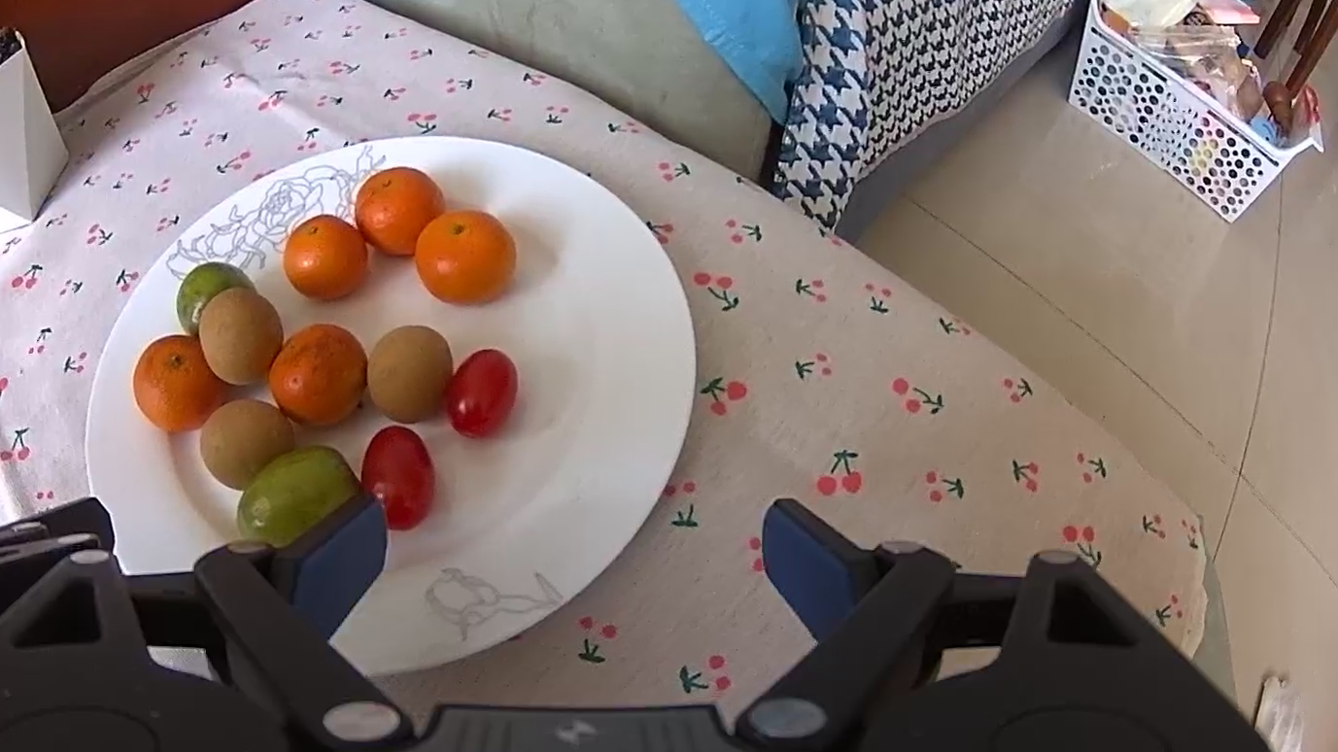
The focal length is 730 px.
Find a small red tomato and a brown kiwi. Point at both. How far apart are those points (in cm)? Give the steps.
Small red tomato: at (396, 463), depth ≈ 19.0 cm
Brown kiwi: at (413, 362), depth ≈ 20.5 cm
Difference in the image plane ≈ 2.7 cm
Depth difference = 20.5 − 19.0 = 1.5 cm
Distance = √(difference in the image plane² + depth difference²) = √(2.7² + 1.5²) = 3.1 cm
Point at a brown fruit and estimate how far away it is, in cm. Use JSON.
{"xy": [245, 437], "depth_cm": 18.8}
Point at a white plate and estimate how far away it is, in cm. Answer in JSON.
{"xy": [536, 507], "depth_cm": 19.5}
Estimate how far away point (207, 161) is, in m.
0.314
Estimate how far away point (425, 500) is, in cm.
18.9
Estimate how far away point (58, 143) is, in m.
0.318
